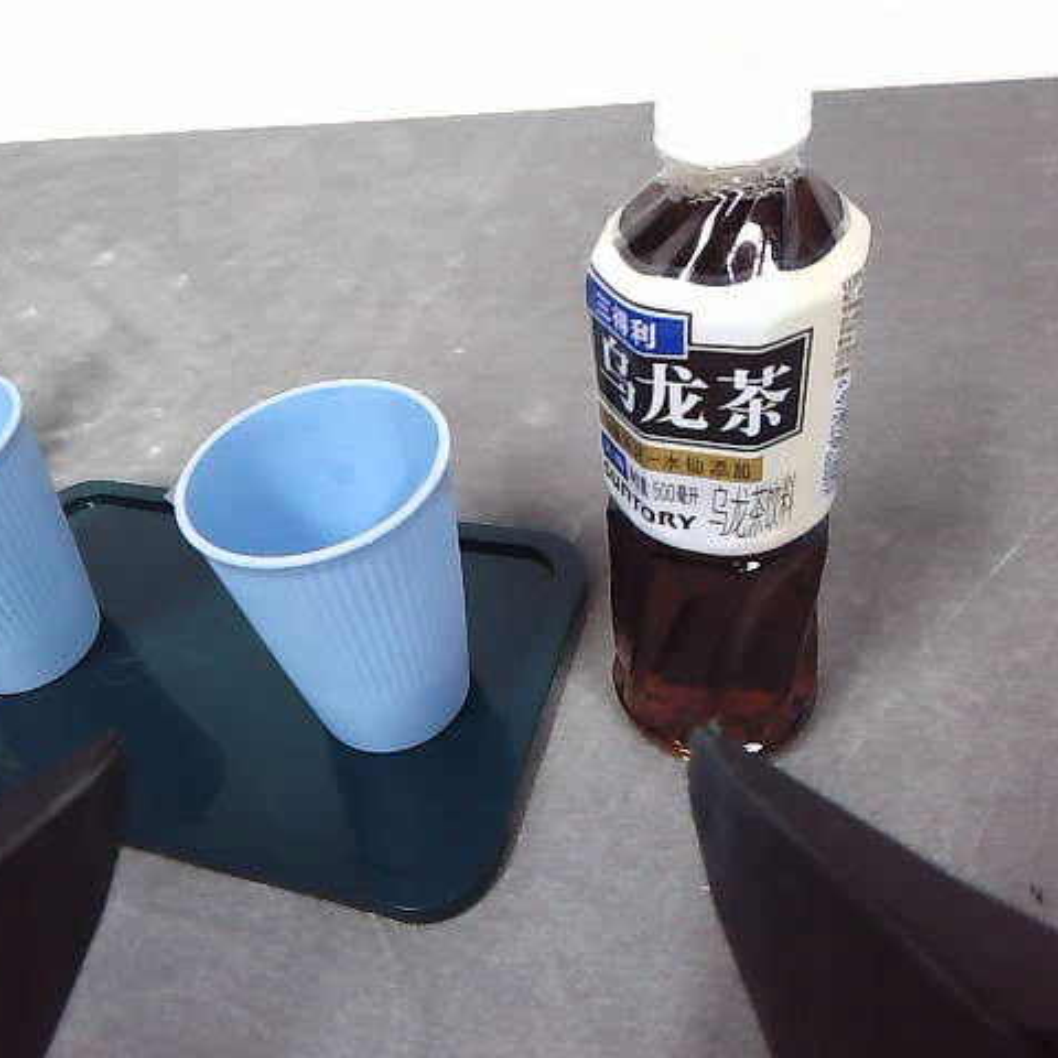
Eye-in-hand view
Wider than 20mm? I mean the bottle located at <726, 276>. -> Yes.
